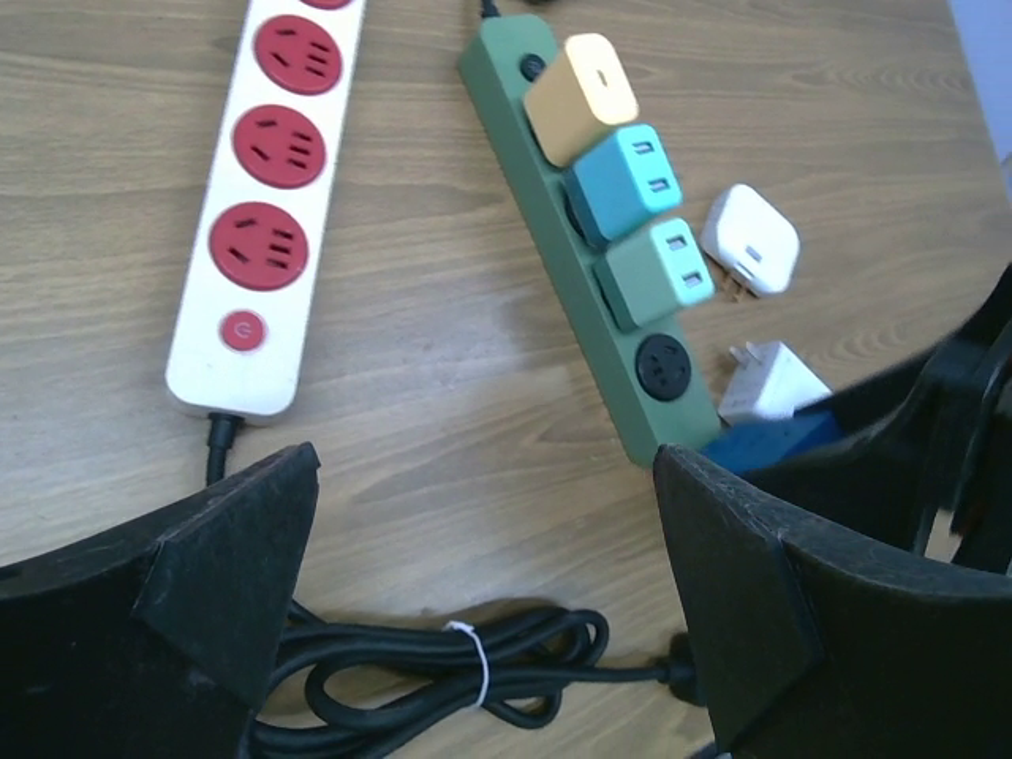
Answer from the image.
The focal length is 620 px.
Width-wise, the red power button at 244,331 comes in at 16 mm.
distance from the plug at 750,237 to the blue cube socket at 623,182 is roughly 156 mm
Weighing the red power button at 244,331 against the green power strip for camera distance, the nearer is the red power button.
A gripper closing on the blue cube socket at 623,182 needs an opening of about 49 mm.
Along the camera's viewing axis, the blue cube socket at 623,182 is 273 mm out.
A gripper closing on the plug at 750,237 needs an opening of about 70 mm.
